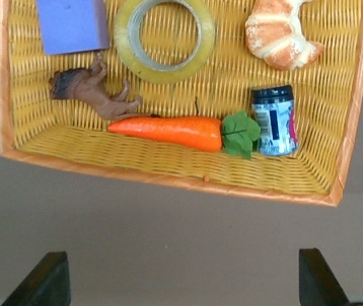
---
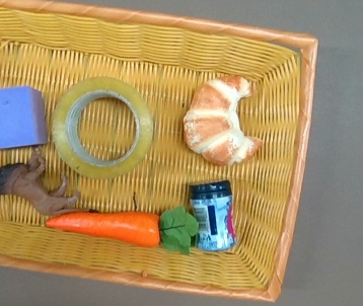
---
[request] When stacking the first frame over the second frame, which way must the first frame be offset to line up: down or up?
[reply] down
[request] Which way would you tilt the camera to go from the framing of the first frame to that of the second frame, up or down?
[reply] up
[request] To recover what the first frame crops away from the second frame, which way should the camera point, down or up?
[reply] up
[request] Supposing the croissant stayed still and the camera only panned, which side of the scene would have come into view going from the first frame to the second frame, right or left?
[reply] right
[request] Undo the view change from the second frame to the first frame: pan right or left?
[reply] right
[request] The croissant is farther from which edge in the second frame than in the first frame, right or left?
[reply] right
